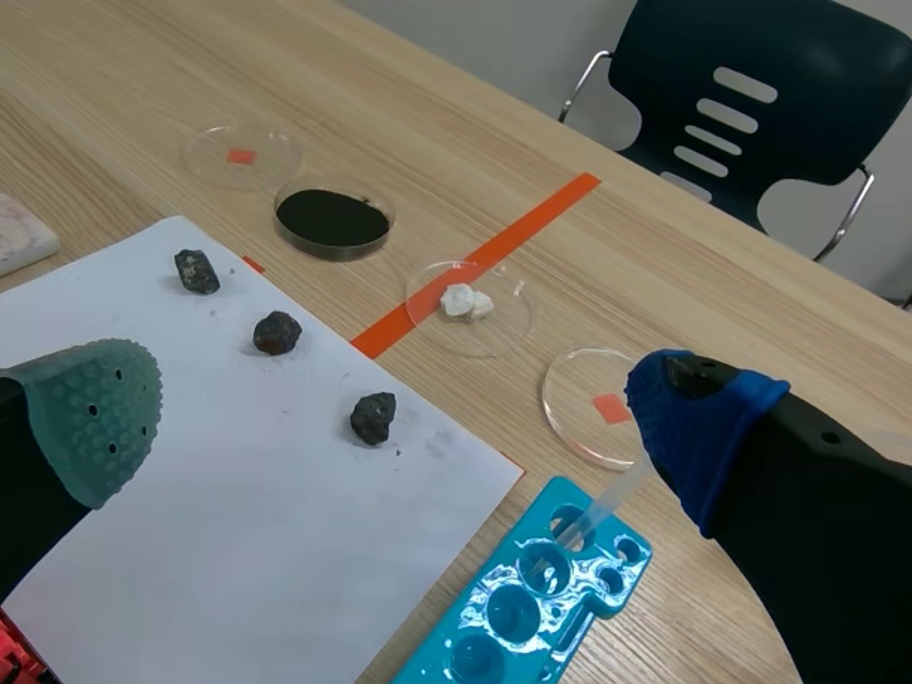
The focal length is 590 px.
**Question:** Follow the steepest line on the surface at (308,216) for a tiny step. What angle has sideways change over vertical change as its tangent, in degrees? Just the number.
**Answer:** 86

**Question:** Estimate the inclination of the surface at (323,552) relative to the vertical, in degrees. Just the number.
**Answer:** 89

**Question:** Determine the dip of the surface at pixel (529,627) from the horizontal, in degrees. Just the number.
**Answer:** 70

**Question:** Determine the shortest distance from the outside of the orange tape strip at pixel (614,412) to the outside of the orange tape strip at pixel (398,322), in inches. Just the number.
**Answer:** 4.8

